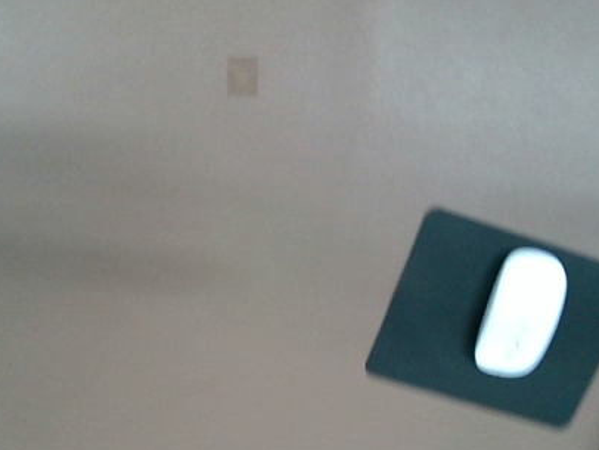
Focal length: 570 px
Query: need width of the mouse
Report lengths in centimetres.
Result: 6.4 cm
